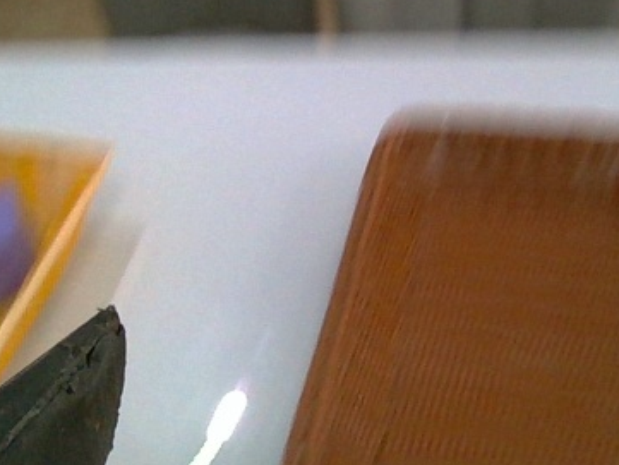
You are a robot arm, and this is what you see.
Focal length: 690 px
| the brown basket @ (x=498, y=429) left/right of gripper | right |
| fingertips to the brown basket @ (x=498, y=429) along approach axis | 19.9 cm |
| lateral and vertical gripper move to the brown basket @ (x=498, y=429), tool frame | 7.7 cm right, 25.8 cm down |
